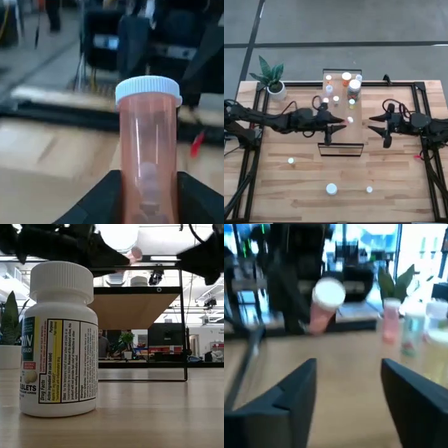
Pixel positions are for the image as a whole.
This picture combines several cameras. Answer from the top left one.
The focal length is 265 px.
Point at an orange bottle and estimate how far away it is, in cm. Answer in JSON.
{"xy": [148, 142], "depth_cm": 9.5}
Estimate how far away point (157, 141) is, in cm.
9.6
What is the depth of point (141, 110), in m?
0.096
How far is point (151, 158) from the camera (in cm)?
9.5
